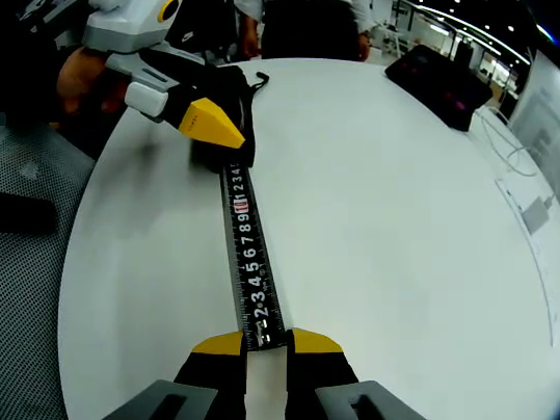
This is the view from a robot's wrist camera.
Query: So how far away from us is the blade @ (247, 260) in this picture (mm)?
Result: 125 millimeters.
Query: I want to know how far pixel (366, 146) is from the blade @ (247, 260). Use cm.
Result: 19.4 centimeters.
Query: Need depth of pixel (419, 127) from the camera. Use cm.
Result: 27.4 centimeters.
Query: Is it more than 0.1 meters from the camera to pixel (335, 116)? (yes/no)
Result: Yes.
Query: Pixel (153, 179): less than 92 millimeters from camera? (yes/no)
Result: No.
